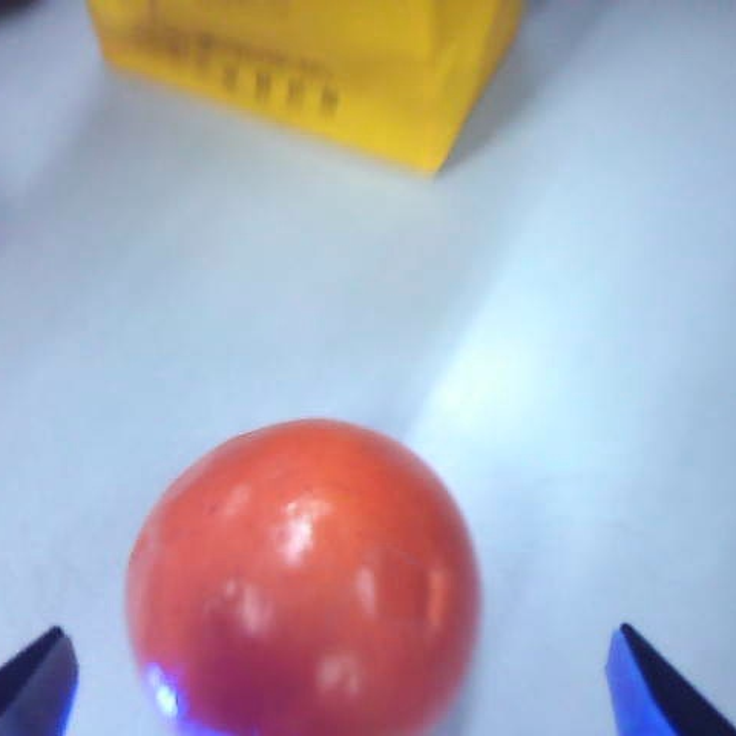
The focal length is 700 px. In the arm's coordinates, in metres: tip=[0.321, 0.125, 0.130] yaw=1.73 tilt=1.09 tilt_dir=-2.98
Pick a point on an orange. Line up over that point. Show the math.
Orange: at (304, 583)
Spot straight below the gripper: (366, 680)
Offset right in the picture: about -0.013 m
Offset up in the picture: about 0.016 m
Picture right, in the arm's axes = (cos(yaw), sin(yaw)) = (cos(1.73), sin(1.73)) = (-0.159, 0.987)
Picture up, in the arm's axes = (-sin(yaw), cos(yaw)) = (-0.987, -0.159)
Move = offset right * picture right + offset up * picture up = -0.013 * (-0.159, 0.987) + 0.016 * (-0.987, -0.159) = (-0.014, -0.015) m
Goal = tip + move = (0.321, 0.125) + (-0.014, -0.015) = (0.307, 0.110) m
Length of the move = sqrt((-0.014)^2 + (-0.015)^2) = 0.021 m
Already lined up (within 0.02 m)? 0.021 >= 0.02, so no
